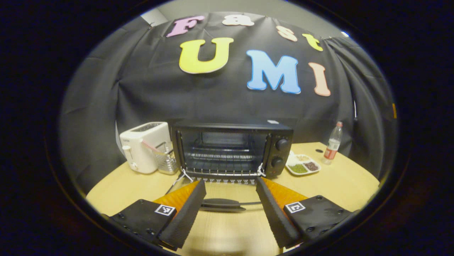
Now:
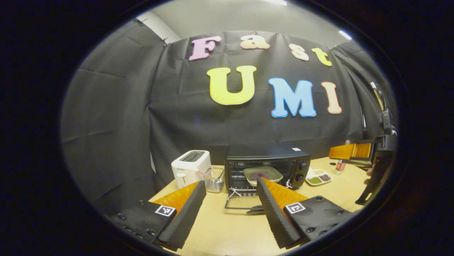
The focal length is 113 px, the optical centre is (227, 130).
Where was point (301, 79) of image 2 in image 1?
[285, 55]
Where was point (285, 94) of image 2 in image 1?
[265, 66]
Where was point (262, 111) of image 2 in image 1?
[236, 81]
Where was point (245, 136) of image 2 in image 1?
[213, 109]
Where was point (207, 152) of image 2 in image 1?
[165, 123]
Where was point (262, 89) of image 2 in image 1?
[238, 60]
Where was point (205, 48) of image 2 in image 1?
[186, 26]
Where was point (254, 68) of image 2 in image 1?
[231, 40]
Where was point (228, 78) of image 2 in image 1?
[202, 48]
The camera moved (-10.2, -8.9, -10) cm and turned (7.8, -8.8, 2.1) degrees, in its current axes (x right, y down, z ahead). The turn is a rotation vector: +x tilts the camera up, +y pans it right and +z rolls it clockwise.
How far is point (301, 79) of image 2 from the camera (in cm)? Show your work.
Same point in image 1: (285, 55)
Lens distortion: too large to triangulate
Estimated depth ≈ 65.0 cm
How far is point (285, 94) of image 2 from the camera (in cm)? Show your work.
Same point in image 1: (265, 66)
Lens distortion: too large to triangulate
Estimated depth ≈ 67.5 cm
